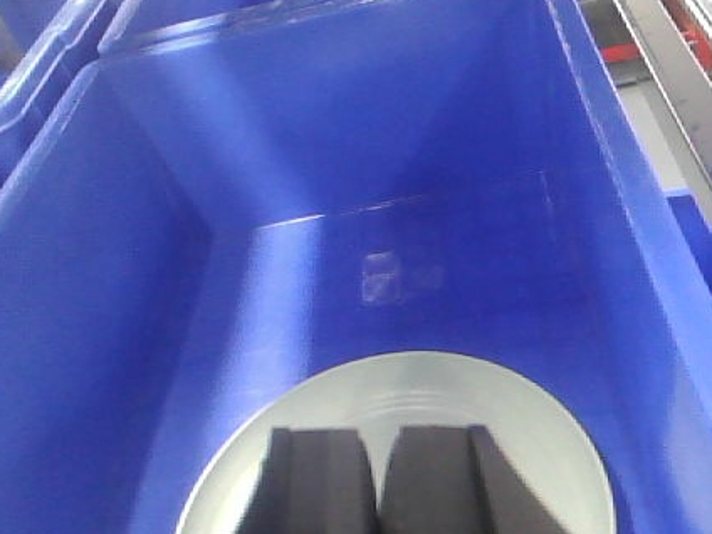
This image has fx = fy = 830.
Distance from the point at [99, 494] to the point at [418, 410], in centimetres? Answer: ~19.0 centimetres
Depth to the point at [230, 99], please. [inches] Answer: ~24.4 inches
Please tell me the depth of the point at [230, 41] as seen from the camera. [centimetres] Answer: ~59.1 centimetres
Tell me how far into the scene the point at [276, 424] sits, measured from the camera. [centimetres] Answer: ~48.8 centimetres
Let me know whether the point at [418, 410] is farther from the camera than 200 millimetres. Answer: yes
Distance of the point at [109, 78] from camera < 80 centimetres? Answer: yes
